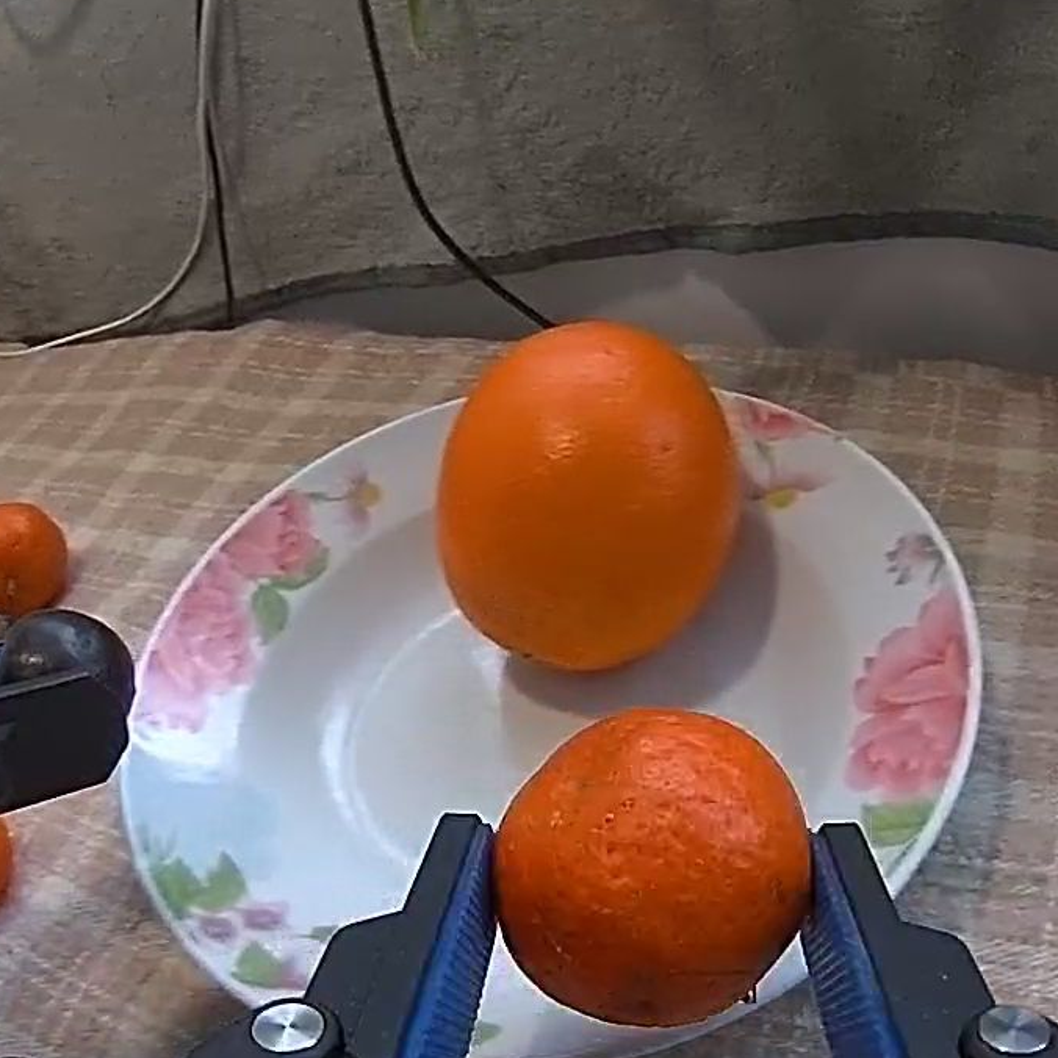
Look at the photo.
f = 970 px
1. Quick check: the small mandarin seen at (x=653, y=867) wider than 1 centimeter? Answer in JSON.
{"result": true}
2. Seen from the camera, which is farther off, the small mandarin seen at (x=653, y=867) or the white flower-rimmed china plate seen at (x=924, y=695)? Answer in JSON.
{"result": "white flower-rimmed china plate"}
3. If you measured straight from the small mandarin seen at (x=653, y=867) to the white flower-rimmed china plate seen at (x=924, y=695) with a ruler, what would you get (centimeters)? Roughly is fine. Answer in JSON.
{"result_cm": 9}
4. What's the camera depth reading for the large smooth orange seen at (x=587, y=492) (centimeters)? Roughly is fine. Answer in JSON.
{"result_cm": 18}
